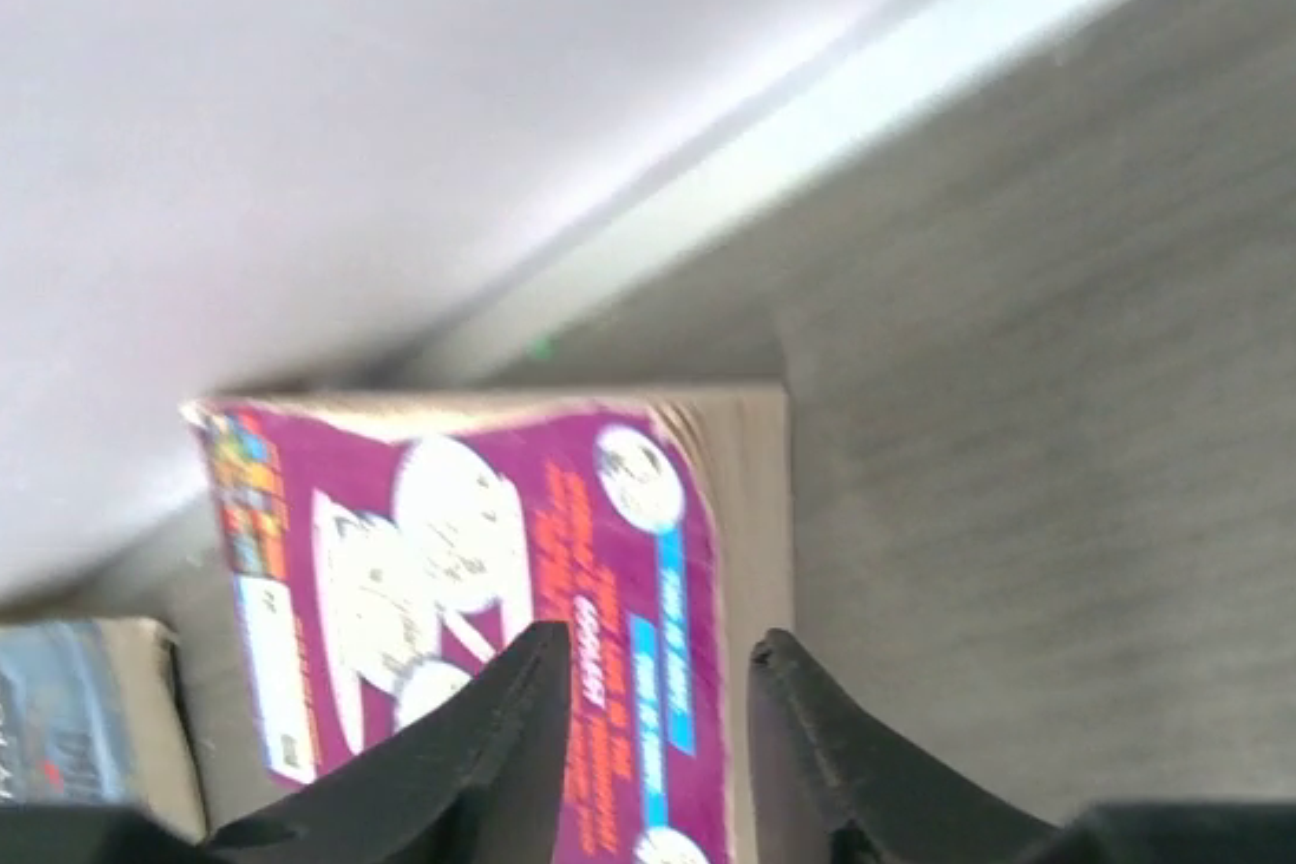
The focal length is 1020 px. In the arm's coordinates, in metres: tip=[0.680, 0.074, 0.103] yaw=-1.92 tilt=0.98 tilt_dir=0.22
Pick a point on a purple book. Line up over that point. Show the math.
Purple book: pixel (440, 520)
Spot straight below the gripper: (899, 579)
Gap right in the image ≈ -0.111 m
Gap up in the image ≈ 0.009 m
Image right, in the arm's axes = (cos(yaw), sin(yaw)) = (cos(-1.92), sin(-1.92)) = (-0.342, -0.940)
Image up, in the arm's axes = (-sin(yaw), cos(yaw)) = (0.940, -0.342)
Move = gap right × image right + gap up × image up = -0.111 × (-0.342, -0.940) + 0.009 × (0.940, -0.342) = (0.046, 0.101) m
Goal = tip + move = (0.680, 0.074) + (0.046, 0.101) = (0.726, 0.175) m
Length of the move = √(0.046² + 0.101²) = 0.111 m
Lined up already (within 0.02 m)? 0.111 ≥ 0.02, so no
